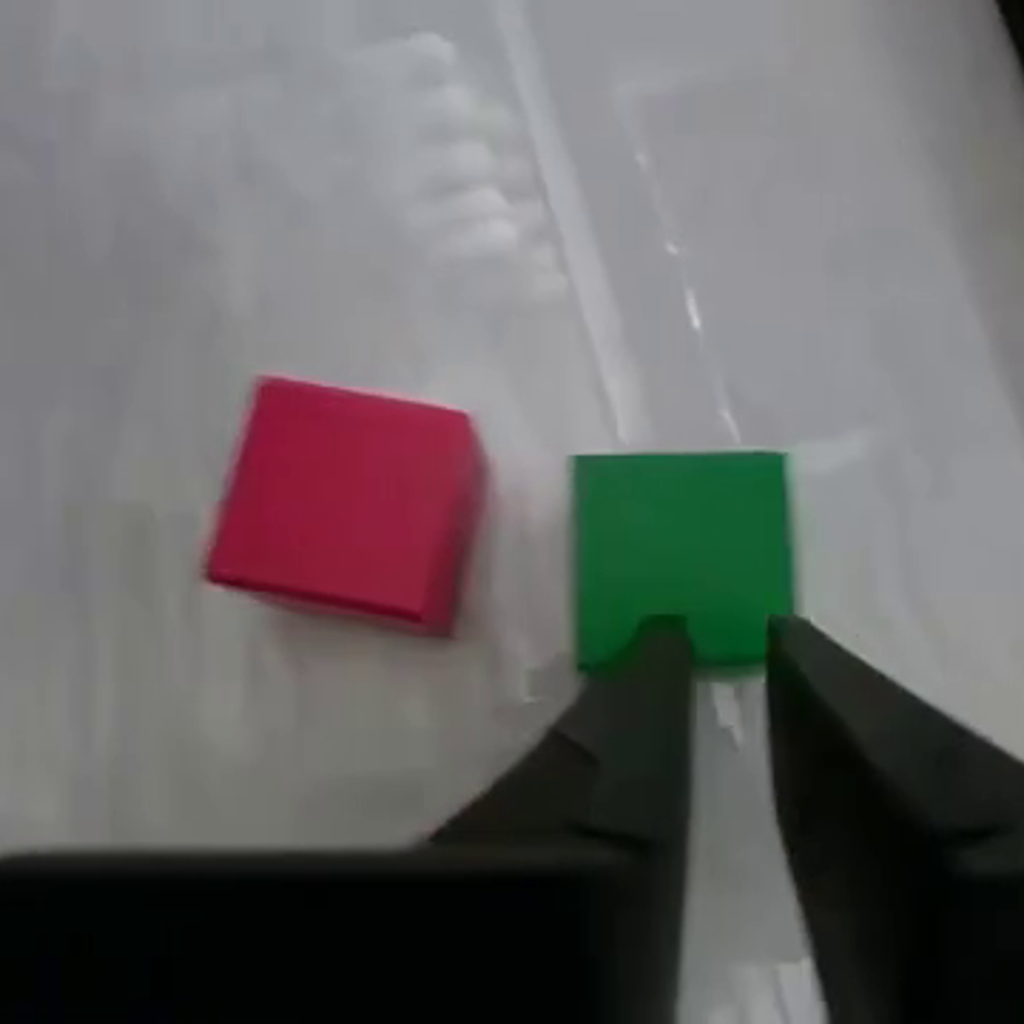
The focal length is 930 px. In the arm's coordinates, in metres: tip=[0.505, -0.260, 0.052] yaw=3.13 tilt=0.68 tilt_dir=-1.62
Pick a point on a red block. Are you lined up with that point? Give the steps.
Red block: pixel (354, 499)
Where the gripper would land if lowered straight down: (683, 715)
Gap right in the image: about -0.049 m
Gap up in the image: about 0.025 m
Image right, in the arm's axes = (cos(yaw), sin(yaw)) = (cos(3.13), sin(3.13)) = (-1.000, 0.012)
Image up, in the arm's axes = (-sin(yaw), cos(yaw)) = (-0.012, -1.000)
Move = gap right * image right + gap up * image up = -0.049 * (-1.000, 0.012) + 0.025 * (-0.012, -1.000) = (0.049, -0.026) m
Target = tip + move = (0.505, -0.260) + (0.049, -0.026) = (0.554, -0.286) m
Distance to move = sqrt(0.049^2 + (-0.026)^2) = 0.055 m
Lined up (within 0.02 m)? 0.055 >= 0.02, so no
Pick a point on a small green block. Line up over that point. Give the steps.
Small green block: pixel (681, 536)
Where the gripper would land if lowered straight down: (683, 715)
Gap right in the image: about -0.003 m
Gap up in the image: about 0.021 m
Image right, in the arm's axes = (cos(yaw), sin(yaw)) = (cos(3.13), sin(3.13)) = (-1.000, 0.012)
Image up, in the arm's axes = (-sin(yaw), cos(yaw)) = (-0.012, -1.000)
Move = gap right * image right + gap up * image up = -0.003 * (-1.000, 0.012) + 0.021 * (-0.012, -1.000) = (0.003, -0.021) m
Target = tip + move = (0.505, -0.260) + (0.003, -0.021) = (0.508, -0.281) m
Distance to move = sqrt(0.003^2 + (-0.021)^2) = 0.021 m
Lined up to begin with (within 0.02 m)? 0.021 >= 0.02, so no
